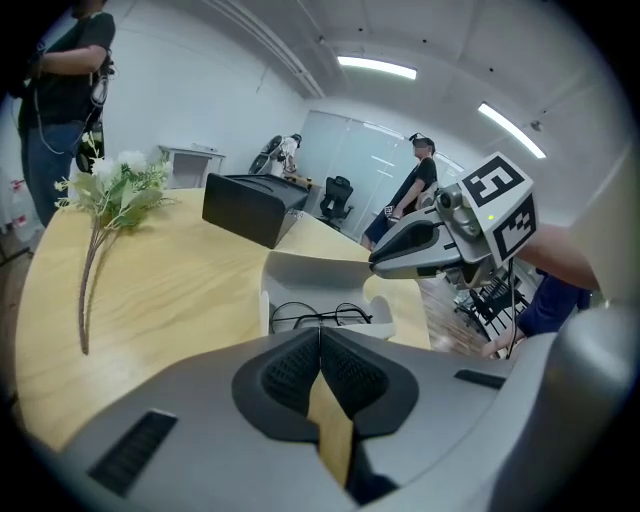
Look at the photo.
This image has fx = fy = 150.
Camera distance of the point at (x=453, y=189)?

5.0in

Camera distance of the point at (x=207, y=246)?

7.3in

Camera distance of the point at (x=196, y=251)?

6.6in

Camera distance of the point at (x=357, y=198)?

128.5in

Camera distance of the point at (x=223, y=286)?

5.9in

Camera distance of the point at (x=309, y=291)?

7.5in

